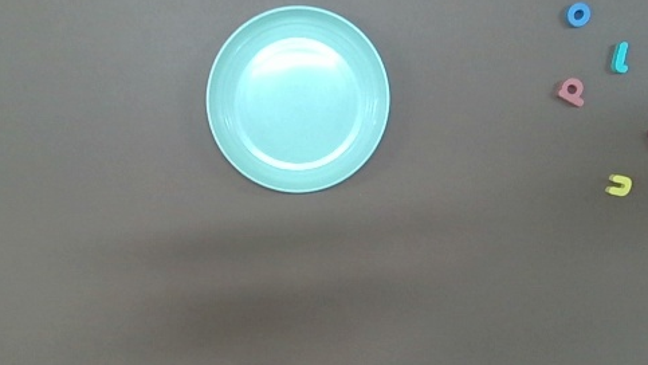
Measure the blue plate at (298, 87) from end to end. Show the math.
Actual size ≈ 19.7 cm
Opposite edges: (297, 7), (297, 192)
Size in pixels = 192 - 7 = 185 px
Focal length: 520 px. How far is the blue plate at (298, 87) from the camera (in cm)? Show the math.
Depth = focal length · actual size / size in pixels = 520 · 19.7 / 185 = 55.4 cm
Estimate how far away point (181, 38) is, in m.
0.57
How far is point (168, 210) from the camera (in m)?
0.61
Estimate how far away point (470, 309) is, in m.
0.64
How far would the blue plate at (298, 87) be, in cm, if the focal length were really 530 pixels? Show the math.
Depth = focal length · actual size / size in pixels = 530 · 19.7 / 185 = 56.4 cm
